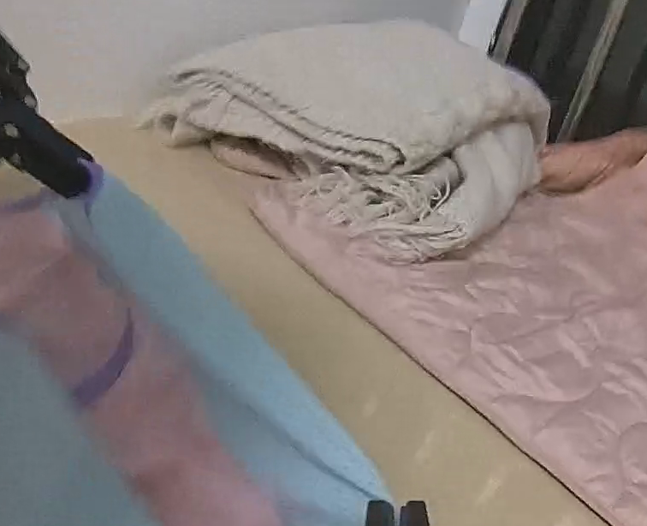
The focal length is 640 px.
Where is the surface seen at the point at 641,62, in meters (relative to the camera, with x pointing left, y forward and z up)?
(-0.395, 0.710, 0.272)

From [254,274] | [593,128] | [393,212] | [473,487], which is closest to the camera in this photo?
[473,487]

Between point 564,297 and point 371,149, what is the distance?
0.182 meters

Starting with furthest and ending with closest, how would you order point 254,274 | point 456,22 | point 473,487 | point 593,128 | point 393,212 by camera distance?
point 456,22
point 593,128
point 393,212
point 254,274
point 473,487

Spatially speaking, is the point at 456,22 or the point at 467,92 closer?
the point at 467,92

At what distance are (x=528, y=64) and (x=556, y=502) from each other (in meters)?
0.713

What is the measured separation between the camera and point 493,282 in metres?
0.440

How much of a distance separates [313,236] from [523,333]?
0.513ft

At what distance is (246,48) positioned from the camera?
1.874 feet

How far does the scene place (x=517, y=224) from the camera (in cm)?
55.5

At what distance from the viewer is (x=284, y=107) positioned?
0.509 meters

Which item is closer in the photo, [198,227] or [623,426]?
[623,426]

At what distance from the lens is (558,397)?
0.340m

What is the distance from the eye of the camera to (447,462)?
0.942 ft

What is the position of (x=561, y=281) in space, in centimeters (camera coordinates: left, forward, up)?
(-18.9, 47.9, -1.1)

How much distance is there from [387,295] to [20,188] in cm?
28.0

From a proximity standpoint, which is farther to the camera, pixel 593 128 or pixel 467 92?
pixel 593 128

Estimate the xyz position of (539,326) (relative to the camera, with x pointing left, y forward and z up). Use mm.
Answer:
(-144, 405, -41)

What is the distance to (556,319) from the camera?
0.422 m

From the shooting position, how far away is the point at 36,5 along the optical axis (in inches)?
18.99

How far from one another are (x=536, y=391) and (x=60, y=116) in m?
0.486

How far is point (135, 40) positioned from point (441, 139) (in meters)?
0.318

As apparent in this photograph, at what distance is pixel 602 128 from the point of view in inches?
30.17
